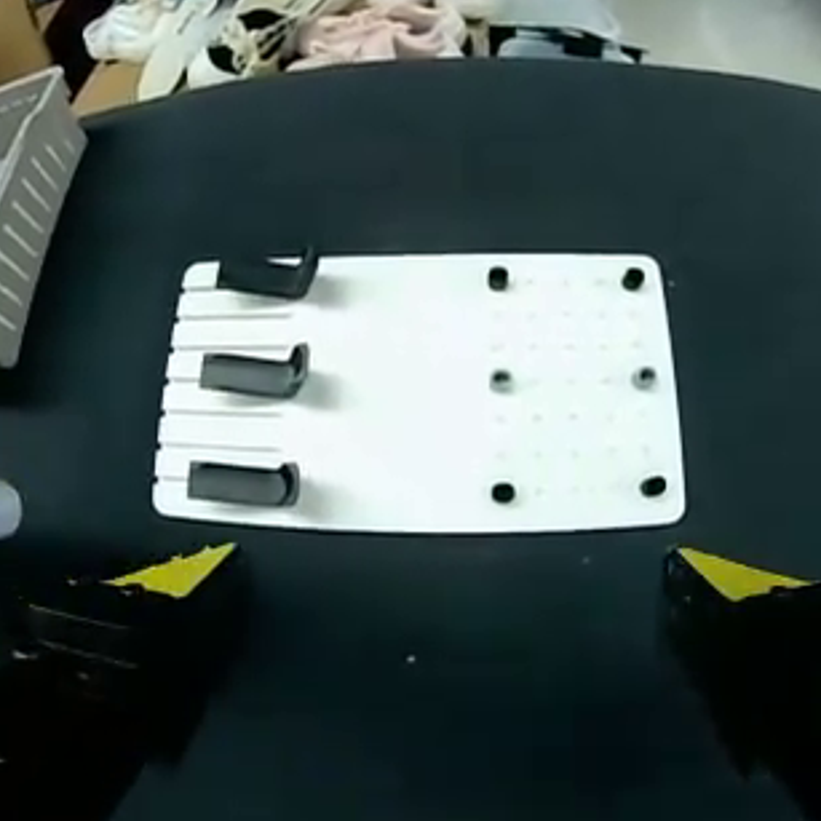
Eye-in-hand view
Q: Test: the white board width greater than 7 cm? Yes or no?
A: yes
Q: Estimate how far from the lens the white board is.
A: 29.9 cm
